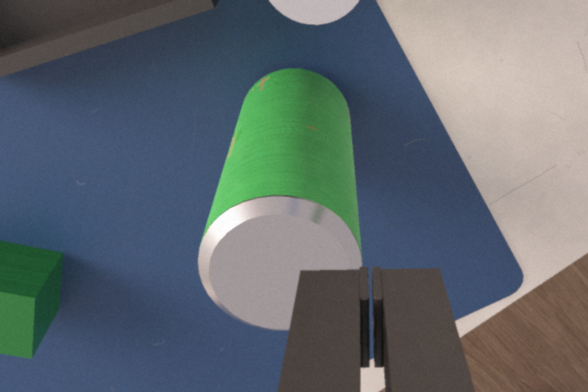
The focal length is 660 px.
In the direction the gripper is pointing, how far off is the cube? No need to be exact.
Answer: About 7 inches
am I lined up on the can to within 0.5 inches
Answer: No
Which direction and how far sideways to align the fingertips with the cube? No need to be exact.
Answer: Left by 6 inches
gripper pushed 2 inches where it points... still short of the can?
Answer: Yes
